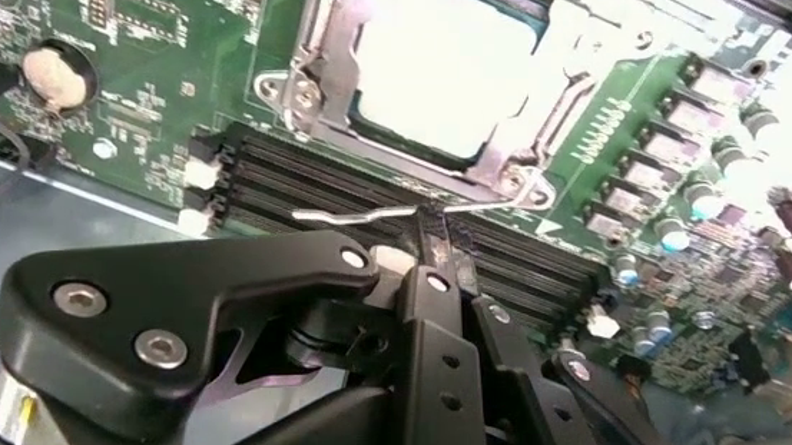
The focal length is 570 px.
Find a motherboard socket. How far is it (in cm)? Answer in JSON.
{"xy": [308, 77], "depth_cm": 16.7}
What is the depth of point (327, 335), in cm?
10.8
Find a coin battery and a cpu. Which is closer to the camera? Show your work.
Coin battery: pixel (59, 73), depth ≈ 17.8 cm
Cpu: pixel (456, 62), depth ≈ 15.6 cm
Comparison: 15.6 < 17.8
Closer to the camera: cpu
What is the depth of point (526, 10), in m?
0.15
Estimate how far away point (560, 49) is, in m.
0.15
